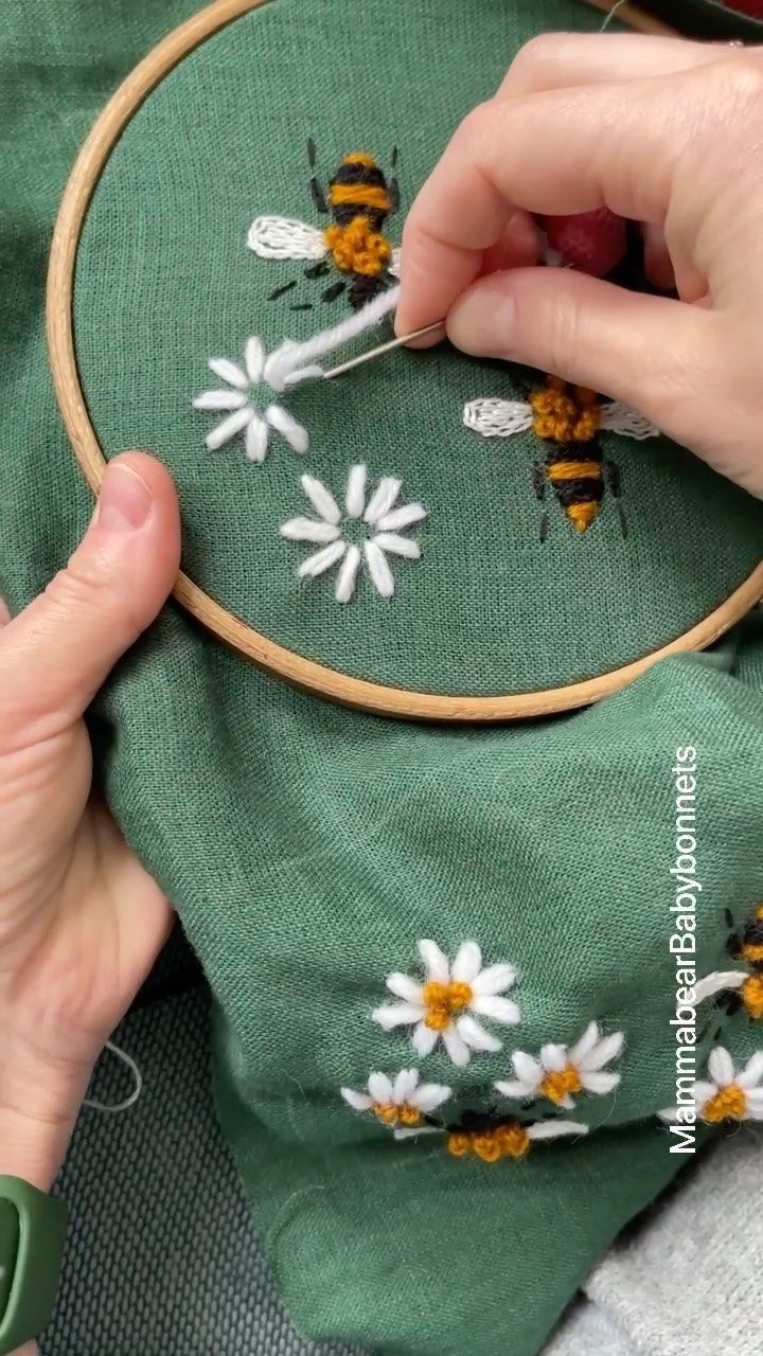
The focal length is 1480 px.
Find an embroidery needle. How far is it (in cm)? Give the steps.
Location: (383, 349)
Endpoints: (323, 374), (443, 322)
Apparent span = √((443 - 323)² + (374 - 322)²) = 131 px
Real span ≈ 2.9 cm
Depth = focal length × real span / apparent span = 1480 × 2.9 / 131 = 32.8 cm
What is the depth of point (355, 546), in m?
0.328
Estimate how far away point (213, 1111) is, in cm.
43.8
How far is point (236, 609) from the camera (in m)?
0.326
